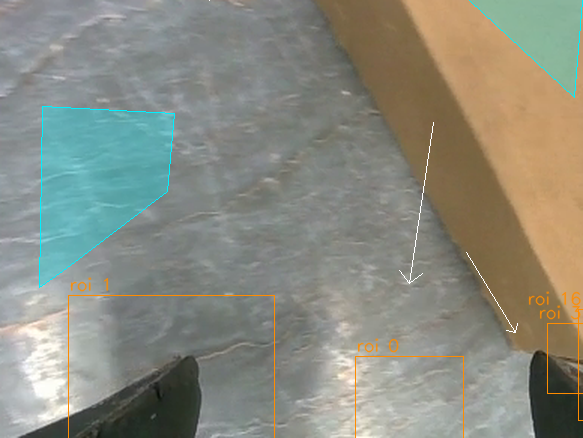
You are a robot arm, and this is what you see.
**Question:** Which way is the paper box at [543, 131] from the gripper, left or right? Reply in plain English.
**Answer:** Horizontally, the paper box at [543, 131] is offset from the gripper to the right.

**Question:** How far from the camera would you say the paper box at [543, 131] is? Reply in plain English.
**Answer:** The estimated depth of the paper box at [543, 131] from the camera is 205 mm.

